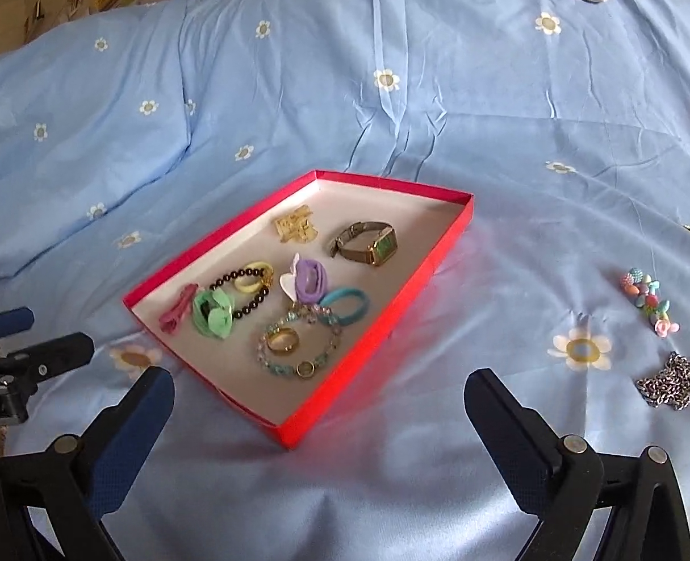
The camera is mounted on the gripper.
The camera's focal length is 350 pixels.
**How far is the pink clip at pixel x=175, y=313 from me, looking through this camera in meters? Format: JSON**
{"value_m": 0.271}

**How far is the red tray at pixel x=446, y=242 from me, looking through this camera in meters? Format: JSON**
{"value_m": 0.285}

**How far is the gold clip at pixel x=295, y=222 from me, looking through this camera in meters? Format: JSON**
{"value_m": 0.342}

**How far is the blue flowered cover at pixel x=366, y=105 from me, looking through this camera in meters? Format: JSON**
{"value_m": 0.559}

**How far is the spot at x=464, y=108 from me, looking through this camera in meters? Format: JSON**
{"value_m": 0.502}

